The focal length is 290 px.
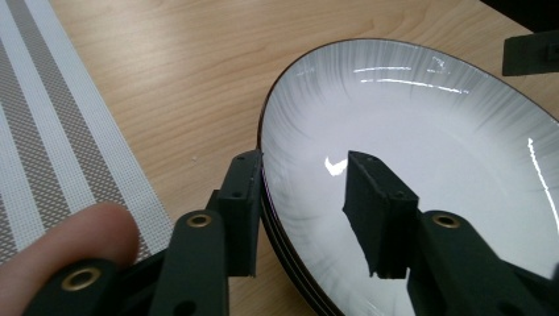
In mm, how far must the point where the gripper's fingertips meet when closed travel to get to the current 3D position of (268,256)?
53

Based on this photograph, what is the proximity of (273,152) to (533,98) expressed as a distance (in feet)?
0.950

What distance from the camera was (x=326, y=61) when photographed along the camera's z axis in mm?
165

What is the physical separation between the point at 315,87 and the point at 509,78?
0.800 feet

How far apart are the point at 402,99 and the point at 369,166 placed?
4.83 inches

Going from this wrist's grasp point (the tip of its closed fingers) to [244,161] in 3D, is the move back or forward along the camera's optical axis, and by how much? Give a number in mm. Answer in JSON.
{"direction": "back", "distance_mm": 20}

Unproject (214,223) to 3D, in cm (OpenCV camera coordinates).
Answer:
(-1.5, 1.5, 6.6)

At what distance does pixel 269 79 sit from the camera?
21.7cm

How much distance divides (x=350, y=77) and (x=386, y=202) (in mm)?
123

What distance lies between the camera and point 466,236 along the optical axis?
6.2 cm

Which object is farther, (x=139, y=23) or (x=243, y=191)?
(x=139, y=23)

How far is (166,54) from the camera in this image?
0.212 m

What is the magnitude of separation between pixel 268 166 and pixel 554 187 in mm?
178

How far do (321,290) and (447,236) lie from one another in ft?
0.147

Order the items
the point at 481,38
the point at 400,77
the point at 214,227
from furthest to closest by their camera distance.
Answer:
1. the point at 481,38
2. the point at 400,77
3. the point at 214,227

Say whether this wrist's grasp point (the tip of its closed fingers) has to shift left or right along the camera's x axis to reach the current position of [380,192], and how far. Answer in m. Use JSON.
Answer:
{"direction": "right", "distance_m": 0.017}

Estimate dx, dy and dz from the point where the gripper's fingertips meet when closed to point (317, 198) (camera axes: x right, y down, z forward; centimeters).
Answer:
(0.8, 1.1, 2.0)

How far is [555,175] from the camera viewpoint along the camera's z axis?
0.169 m

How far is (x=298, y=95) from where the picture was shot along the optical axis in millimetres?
154

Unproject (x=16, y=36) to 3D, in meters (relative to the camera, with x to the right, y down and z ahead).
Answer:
(-0.182, -0.084, 0.197)

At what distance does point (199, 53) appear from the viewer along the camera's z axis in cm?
22.0

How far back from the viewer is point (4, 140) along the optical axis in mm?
152

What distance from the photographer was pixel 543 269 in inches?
6.13

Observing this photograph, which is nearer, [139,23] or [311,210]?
[311,210]

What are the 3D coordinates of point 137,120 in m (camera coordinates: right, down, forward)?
(-0.087, -0.023, 0.174)

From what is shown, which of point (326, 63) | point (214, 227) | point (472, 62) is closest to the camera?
point (214, 227)

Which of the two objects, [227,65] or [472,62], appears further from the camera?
[472,62]
